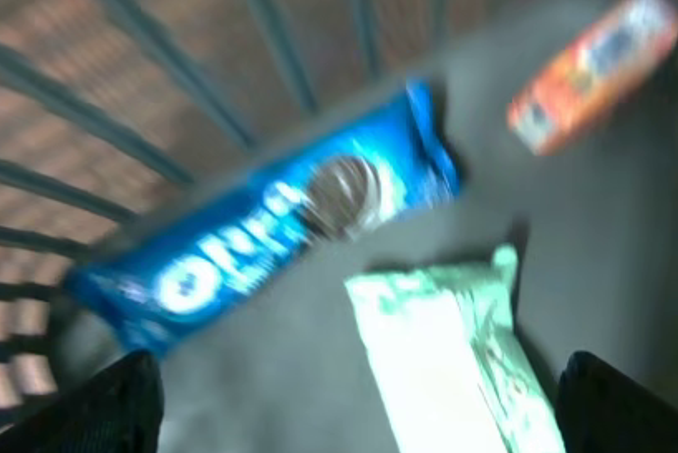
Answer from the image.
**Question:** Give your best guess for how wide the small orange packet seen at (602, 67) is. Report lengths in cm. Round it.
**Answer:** roughly 3 cm

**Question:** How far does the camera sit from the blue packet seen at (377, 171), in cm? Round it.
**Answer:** roughly 26 cm

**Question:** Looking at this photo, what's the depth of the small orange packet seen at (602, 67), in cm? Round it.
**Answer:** roughly 25 cm

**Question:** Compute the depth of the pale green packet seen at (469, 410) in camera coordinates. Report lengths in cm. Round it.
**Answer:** roughly 24 cm

